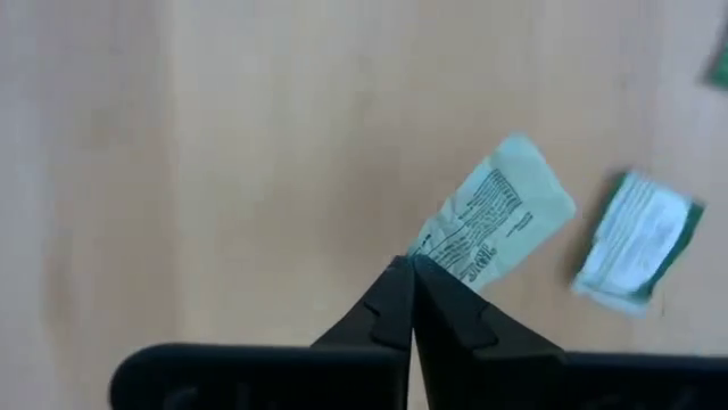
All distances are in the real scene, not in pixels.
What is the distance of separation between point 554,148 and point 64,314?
20.8cm

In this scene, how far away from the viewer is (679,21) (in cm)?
14.1

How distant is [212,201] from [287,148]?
36mm

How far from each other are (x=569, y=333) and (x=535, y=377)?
5.58 inches

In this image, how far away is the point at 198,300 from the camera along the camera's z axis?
0.15m

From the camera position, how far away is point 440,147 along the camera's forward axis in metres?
0.14

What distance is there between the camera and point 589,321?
156 millimetres

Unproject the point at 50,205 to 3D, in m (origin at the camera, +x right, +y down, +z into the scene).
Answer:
(-0.123, -0.001, 0.141)

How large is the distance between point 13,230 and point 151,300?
59mm

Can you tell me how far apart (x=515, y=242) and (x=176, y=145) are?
0.13 m

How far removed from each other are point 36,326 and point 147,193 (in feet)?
0.24

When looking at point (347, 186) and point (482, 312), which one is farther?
point (347, 186)

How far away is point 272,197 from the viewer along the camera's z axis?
0.14 metres

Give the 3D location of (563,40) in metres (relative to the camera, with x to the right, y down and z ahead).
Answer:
(0.076, -0.065, 0.141)

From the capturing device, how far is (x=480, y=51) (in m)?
0.14

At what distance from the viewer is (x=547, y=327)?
15.6 cm

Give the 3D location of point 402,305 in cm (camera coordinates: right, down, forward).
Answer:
(0.7, 1.9, 7.3)

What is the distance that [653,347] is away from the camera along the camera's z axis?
15.9cm

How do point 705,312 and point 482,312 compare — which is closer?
point 482,312

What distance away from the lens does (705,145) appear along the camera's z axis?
14.8cm
